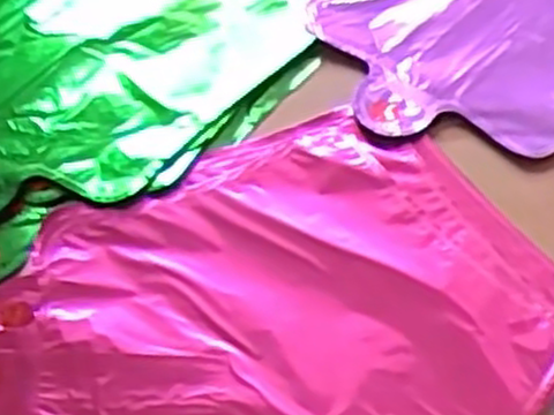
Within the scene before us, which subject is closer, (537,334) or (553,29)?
(537,334)

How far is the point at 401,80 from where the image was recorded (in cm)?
49.2

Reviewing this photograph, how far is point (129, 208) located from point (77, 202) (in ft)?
0.093

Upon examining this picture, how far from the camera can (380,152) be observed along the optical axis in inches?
18.61

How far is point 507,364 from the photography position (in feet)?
1.329

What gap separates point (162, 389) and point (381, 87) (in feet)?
0.650

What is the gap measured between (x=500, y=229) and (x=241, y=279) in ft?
0.424

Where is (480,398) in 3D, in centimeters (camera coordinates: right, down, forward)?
(8.8, 8.3, 39.7)

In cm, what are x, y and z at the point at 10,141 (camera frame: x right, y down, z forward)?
(-14.4, -3.6, 49.5)

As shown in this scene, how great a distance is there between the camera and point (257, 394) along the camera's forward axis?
406 millimetres

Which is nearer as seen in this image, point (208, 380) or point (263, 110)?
point (208, 380)

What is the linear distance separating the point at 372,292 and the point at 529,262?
0.078 metres

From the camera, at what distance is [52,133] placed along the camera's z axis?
19.54 inches

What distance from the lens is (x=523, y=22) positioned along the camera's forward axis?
51.3cm

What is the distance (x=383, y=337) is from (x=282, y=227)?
77mm

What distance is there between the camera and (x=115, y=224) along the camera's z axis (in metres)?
0.463

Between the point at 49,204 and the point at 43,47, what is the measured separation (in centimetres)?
11.8

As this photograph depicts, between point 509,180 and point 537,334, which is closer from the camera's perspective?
point 537,334

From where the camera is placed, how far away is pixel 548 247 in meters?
0.439

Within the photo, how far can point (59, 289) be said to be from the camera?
0.446 metres

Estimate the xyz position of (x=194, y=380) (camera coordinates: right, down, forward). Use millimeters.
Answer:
(-37, 77, 413)
